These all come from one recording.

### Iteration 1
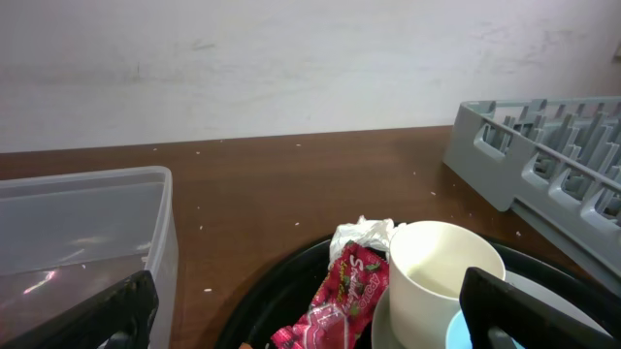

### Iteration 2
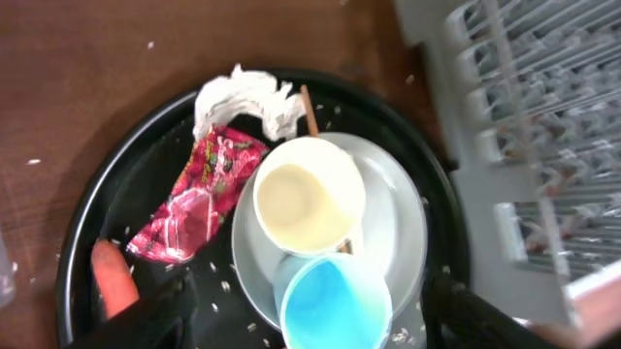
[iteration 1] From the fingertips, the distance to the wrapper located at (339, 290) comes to 19.9 cm.
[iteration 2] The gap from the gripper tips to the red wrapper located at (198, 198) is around 19.0 cm.
